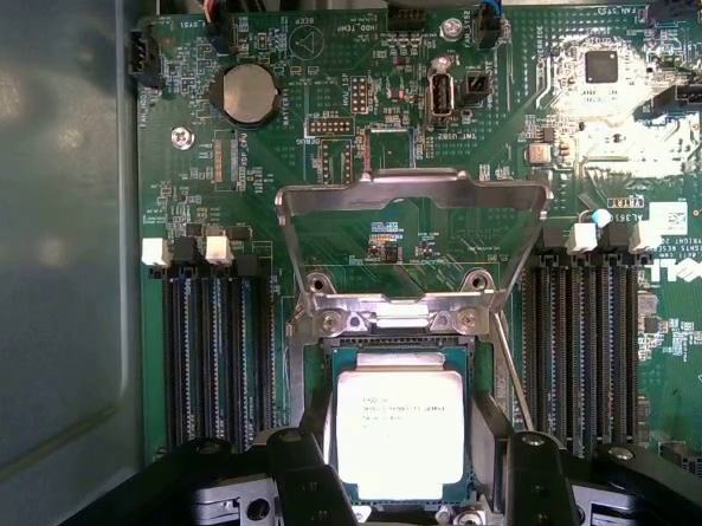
1. how far the thin locking lever at x=516, y=382 from the point at x=623, y=450
I need it in inches. A rough figure will do. Return JSON.
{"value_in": 2}
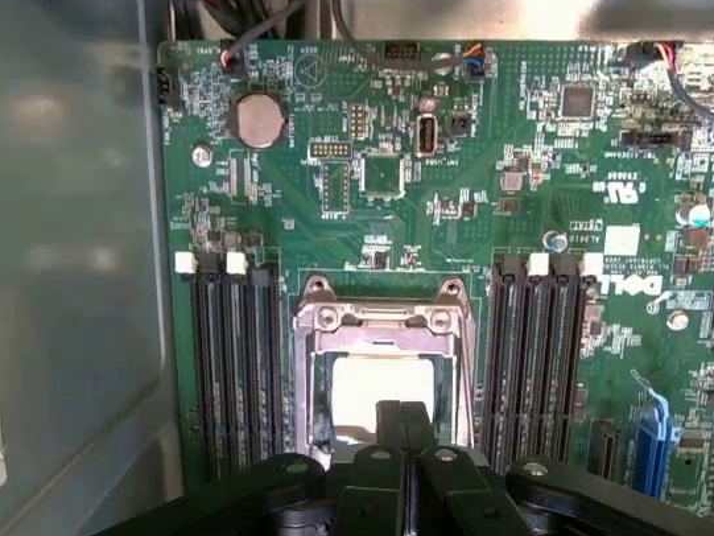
2. how far the green board at x=490, y=172 from the point at x=627, y=300
I need it in inches. A rough figure will do. Return JSON.
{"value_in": 3}
